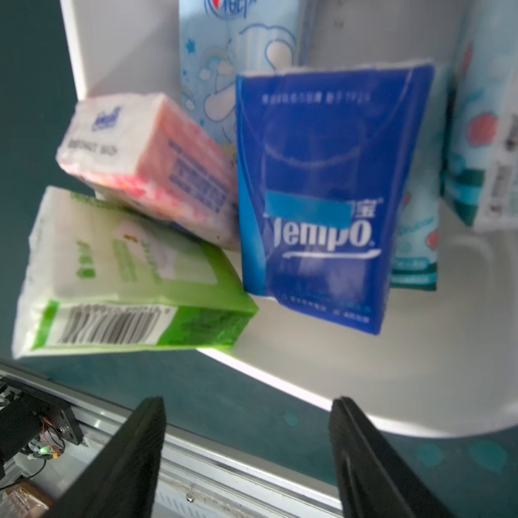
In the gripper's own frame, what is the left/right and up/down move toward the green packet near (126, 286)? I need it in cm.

3.6 centimetres left, 4.3 centimetres up

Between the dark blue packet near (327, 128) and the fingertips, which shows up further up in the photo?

the dark blue packet near (327, 128)

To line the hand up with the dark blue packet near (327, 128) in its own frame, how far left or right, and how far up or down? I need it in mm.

21 millimetres right, 81 millimetres up

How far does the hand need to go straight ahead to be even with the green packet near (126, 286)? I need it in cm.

0.9 centimetres

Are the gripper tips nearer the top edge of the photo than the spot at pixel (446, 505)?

yes

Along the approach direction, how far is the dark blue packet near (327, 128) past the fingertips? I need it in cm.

2.7 centimetres

